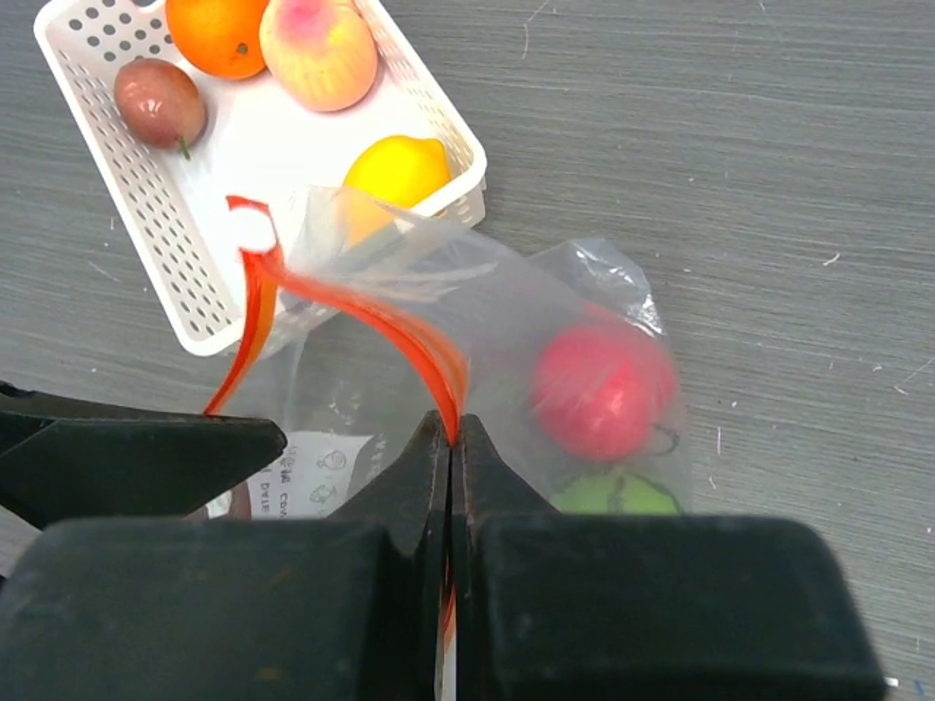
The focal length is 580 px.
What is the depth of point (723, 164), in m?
0.39
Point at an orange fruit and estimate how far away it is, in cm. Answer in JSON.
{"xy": [215, 32], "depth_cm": 40.0}
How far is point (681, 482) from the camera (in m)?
0.35
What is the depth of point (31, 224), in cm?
47.1
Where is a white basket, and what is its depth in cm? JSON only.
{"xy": [167, 196], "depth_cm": 42.4}
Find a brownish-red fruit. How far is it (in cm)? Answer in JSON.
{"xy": [157, 98], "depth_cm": 40.9}
